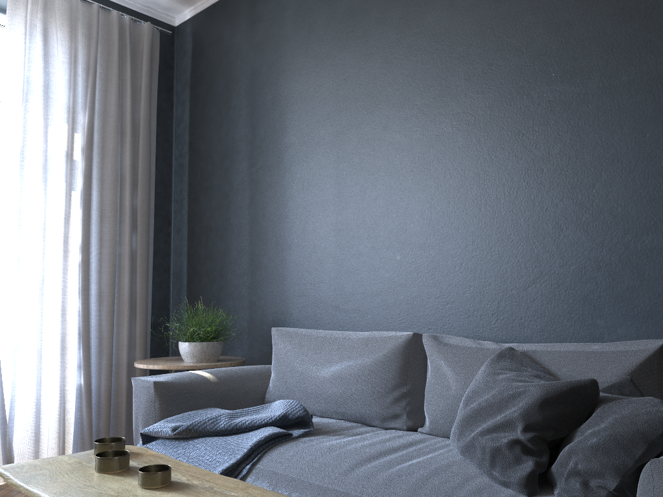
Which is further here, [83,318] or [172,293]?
[172,293]

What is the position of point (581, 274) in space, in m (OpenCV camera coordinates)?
(0.93, 0.06, 2.13)

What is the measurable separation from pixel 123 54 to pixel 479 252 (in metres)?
2.66

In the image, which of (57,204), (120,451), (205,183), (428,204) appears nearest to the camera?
(120,451)

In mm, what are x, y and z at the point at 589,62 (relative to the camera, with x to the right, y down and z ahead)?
(971, -735, 2160)

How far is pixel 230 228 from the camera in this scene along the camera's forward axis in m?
3.61

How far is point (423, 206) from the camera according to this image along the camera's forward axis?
263 cm

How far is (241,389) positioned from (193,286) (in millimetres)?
1320

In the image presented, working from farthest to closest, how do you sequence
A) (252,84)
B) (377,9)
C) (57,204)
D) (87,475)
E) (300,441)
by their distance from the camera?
(252,84) > (57,204) > (377,9) > (300,441) > (87,475)

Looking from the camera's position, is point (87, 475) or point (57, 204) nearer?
point (87, 475)

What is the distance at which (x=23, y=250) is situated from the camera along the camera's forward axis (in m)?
3.13

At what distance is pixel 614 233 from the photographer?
206cm

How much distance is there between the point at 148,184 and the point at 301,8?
1459 mm

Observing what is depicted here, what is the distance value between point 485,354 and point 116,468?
1280mm

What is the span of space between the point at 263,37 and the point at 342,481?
2.72 meters

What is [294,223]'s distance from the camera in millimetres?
3213

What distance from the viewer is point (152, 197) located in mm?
3792

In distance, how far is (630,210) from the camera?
6.66 ft

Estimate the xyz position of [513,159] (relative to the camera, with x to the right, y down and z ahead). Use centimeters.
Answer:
(74, -40, 234)

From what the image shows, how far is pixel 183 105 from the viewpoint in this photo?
4063 millimetres

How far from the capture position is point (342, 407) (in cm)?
236

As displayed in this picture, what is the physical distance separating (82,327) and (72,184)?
33.0 inches

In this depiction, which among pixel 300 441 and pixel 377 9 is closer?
pixel 300 441
